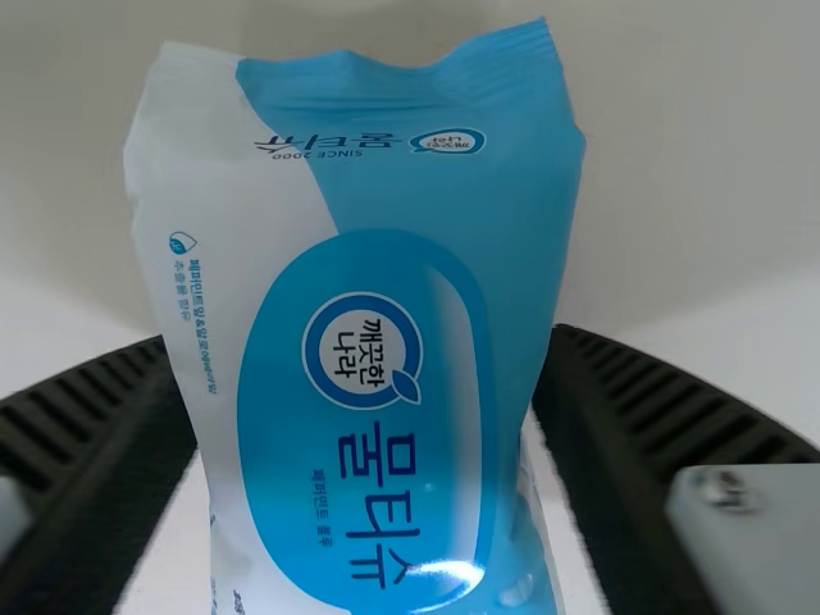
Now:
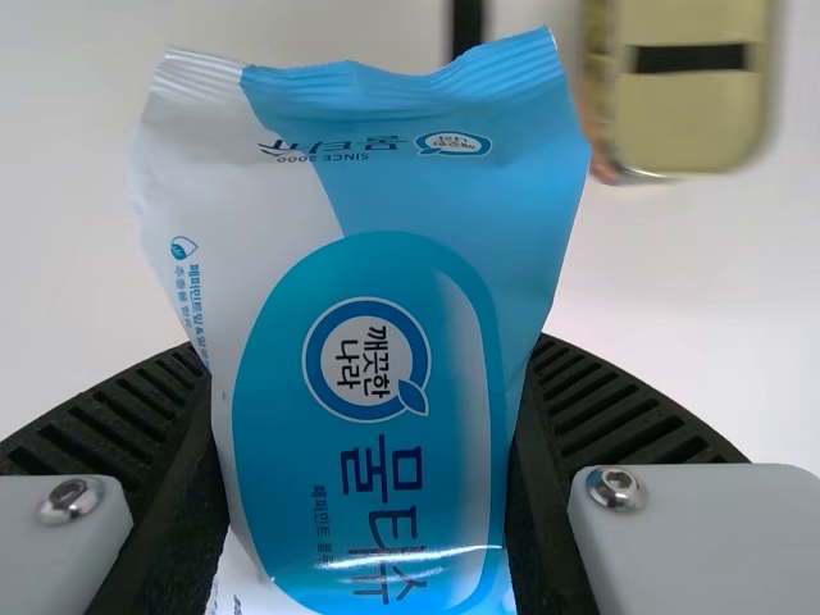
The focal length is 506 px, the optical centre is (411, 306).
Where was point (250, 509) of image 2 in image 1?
moved
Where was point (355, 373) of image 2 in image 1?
moved
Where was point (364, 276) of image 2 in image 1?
moved
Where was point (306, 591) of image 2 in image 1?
moved
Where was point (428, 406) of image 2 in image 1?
moved
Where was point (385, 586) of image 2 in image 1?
moved
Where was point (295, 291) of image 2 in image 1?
moved
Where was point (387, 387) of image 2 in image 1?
moved
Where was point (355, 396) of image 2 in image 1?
moved
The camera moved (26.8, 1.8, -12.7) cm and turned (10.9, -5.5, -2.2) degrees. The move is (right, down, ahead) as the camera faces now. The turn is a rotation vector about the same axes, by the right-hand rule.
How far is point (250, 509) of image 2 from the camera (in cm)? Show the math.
Match in image 1: it moved, so can't triangulate
Depth ~ 8.3 cm
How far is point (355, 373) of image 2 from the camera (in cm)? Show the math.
Match in image 1: it moved, so can't triangulate
Depth ~ 7.9 cm
